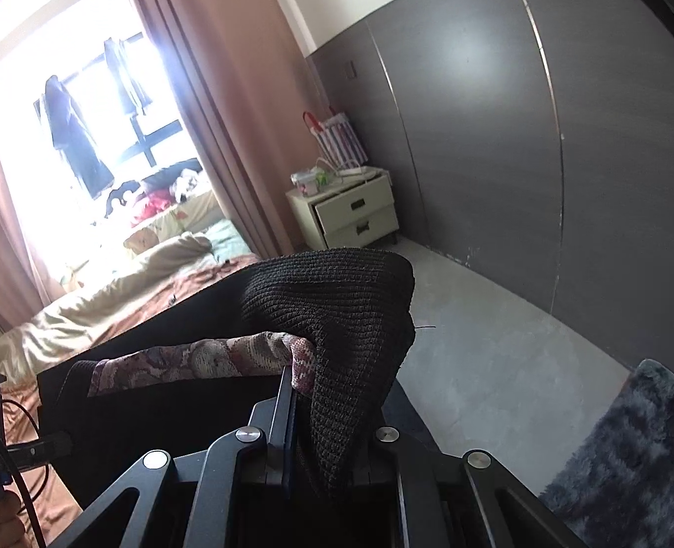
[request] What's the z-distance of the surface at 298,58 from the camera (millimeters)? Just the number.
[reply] 1624
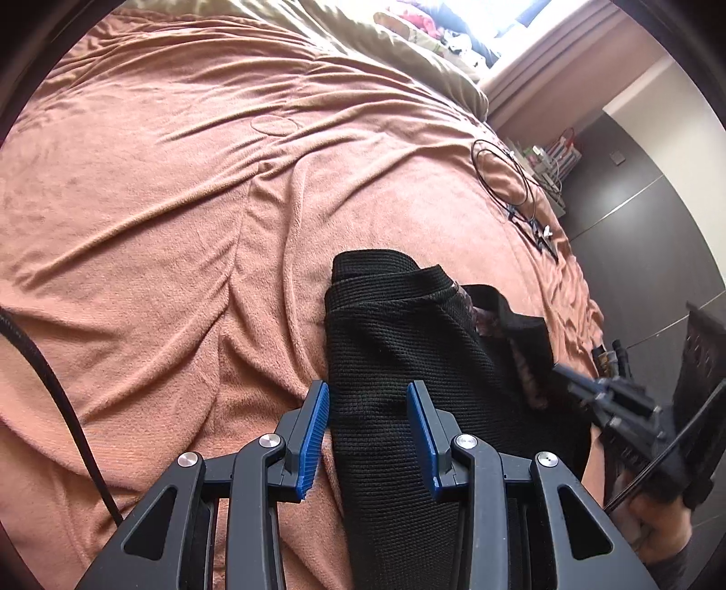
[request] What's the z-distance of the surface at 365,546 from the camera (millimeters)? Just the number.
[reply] 98
